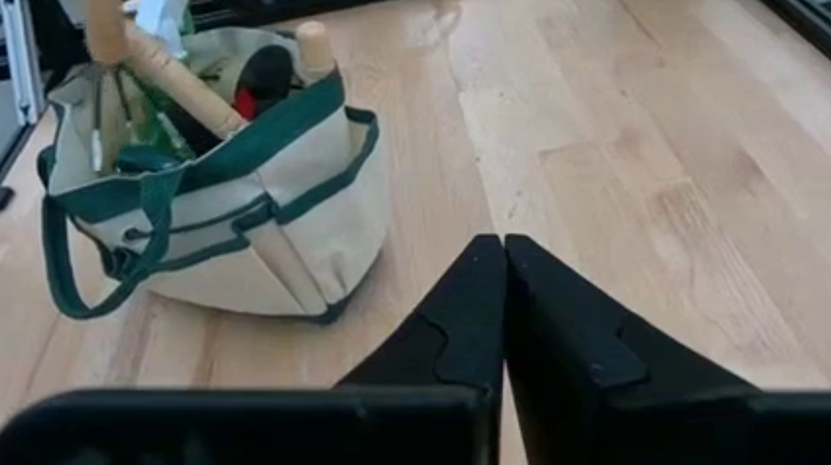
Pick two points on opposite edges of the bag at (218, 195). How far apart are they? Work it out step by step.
True size ≈ 17.7 cm
Edge pixels: (46, 195), (387, 195)
Size in pixels = 387 − 46 = 341 px
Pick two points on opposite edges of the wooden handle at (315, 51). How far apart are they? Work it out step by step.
True size ≈ 2.8 cm
Edge pixels: (310, 21), (320, 77)
Size in pixels = √((320 − 310)² + (77 − 21)²) = 57 px
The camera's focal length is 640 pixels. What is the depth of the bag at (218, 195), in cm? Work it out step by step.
Depth = focal length × true size ÷ size in pixels = 640 × 17.7 ÷ 341 = 33.2 cm
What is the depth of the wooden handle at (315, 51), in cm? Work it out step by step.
Depth = focal length × true size ÷ size in pixels = 640 × 2.8 ÷ 57 = 31.4 cm
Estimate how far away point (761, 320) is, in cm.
34.9
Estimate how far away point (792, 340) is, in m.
0.337
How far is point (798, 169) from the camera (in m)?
0.428
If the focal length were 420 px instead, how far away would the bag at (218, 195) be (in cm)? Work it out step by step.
Depth = focal length × true size ÷ size in pixels = 420 × 17.7 ÷ 341 = 21.8 cm
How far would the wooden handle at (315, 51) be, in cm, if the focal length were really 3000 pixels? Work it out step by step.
Depth = focal length × true size ÷ size in pixels = 3000 × 2.8 ÷ 57 = 147.4 cm
